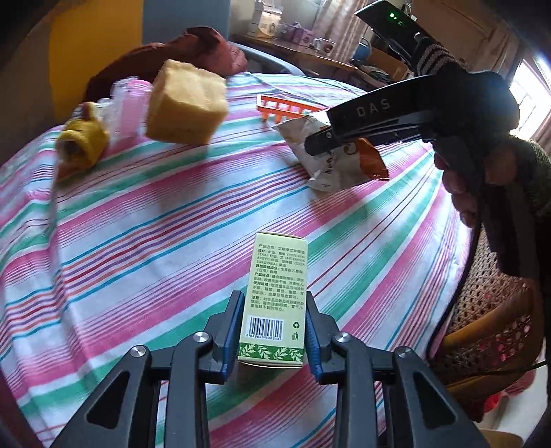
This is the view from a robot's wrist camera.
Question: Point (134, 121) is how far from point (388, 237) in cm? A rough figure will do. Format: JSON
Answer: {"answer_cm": 31}

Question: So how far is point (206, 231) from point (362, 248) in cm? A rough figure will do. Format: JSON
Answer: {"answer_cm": 14}

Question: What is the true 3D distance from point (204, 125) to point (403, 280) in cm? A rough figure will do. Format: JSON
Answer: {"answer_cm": 24}

